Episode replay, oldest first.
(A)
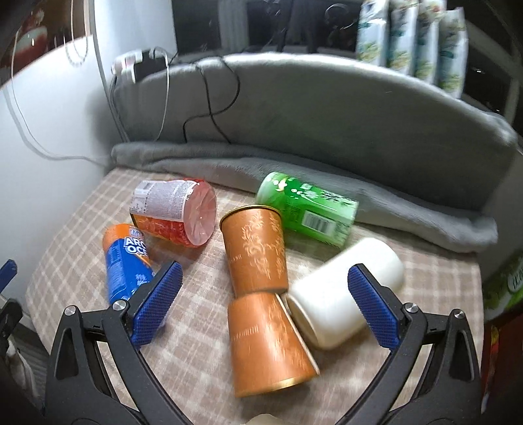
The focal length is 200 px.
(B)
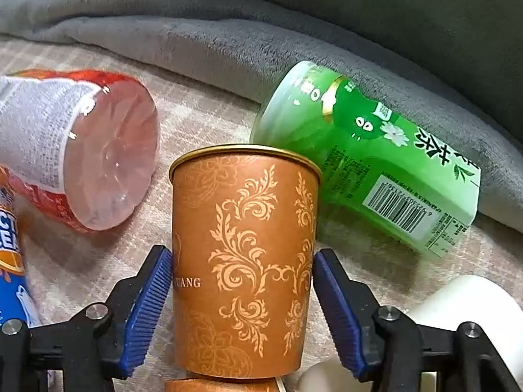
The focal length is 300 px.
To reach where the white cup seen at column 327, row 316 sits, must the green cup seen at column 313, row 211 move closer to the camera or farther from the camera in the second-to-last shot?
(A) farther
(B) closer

(B)

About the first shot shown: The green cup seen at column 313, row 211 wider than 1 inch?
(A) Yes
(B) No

(A)

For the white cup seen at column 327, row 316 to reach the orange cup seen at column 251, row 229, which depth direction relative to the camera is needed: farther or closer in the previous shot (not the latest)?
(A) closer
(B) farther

(B)

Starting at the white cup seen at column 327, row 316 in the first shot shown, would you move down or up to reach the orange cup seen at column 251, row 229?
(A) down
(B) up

(B)

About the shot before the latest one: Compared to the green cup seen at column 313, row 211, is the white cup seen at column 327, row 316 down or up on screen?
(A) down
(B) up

(A)

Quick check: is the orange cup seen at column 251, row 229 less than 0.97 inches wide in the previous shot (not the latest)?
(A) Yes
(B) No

(B)

